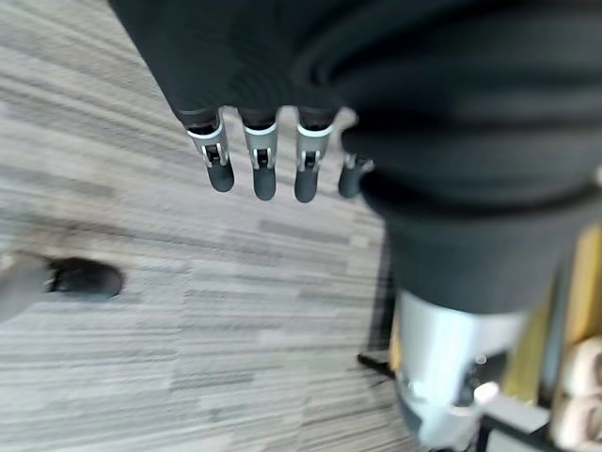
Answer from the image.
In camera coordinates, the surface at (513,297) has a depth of 6.5 cm.
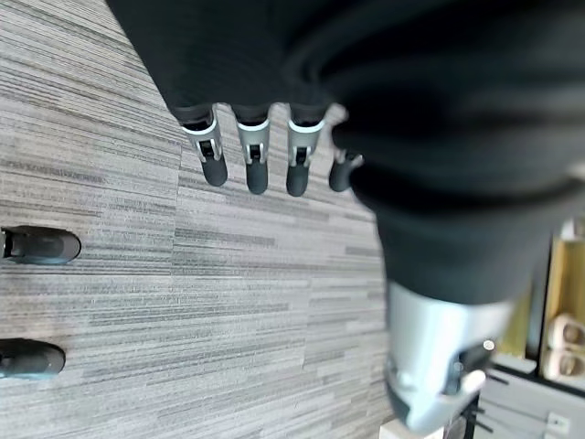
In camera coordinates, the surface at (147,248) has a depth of 57.6 cm.
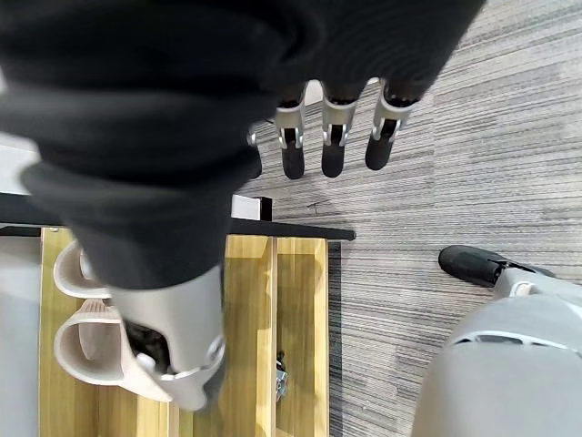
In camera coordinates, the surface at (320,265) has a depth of 62.4 cm.
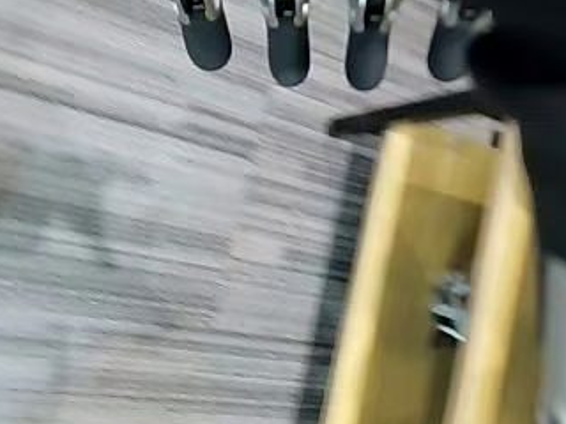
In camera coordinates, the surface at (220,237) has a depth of 62.8 cm.
